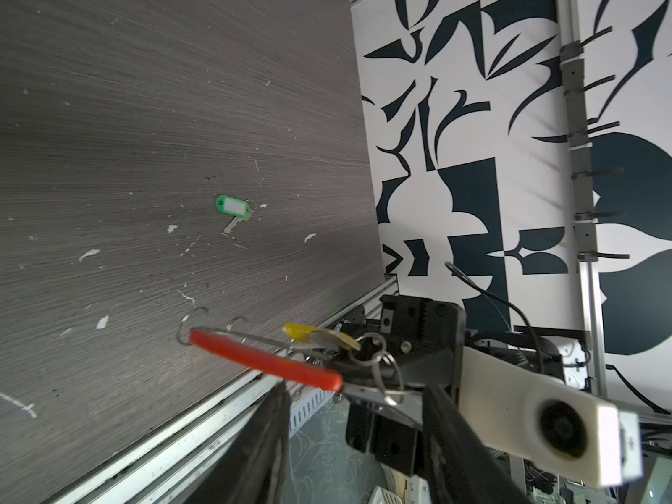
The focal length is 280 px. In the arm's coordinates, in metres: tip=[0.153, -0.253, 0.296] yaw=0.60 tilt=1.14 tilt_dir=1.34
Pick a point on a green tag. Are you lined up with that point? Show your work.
Green tag: pixel (230, 205)
Where the gripper would land if lowered vertically: (69, 343)
Gap right in the picture ≈ 0.135 m
Gap up in the picture ≈ 0.151 m
Picture right, in the arm's axes = (cos(yaw), sin(yaw)) = (cos(0.60), sin(0.60)) = (0.825, 0.565)
Picture up, in the arm's axes = (-sin(yaw), cos(yaw)) = (-0.565, 0.825)
Move = gap right × picture right + gap up × picture up = 0.135 × (0.825, 0.565) + 0.151 × (-0.565, 0.825) = (0.026, 0.201) m
Goal = tip + move = (0.153, -0.253) + (0.026, 0.201) = (0.179, -0.052) m
Distance to move = √(0.026² + 0.201²) = 0.203 m
Lined up (within 0.02 m)? 0.203 ≥ 0.02, so no
